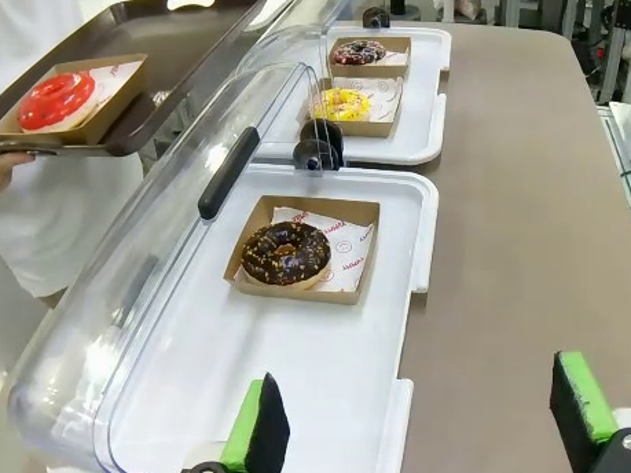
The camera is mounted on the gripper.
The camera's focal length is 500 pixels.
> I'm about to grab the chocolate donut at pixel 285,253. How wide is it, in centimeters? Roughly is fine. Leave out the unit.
9
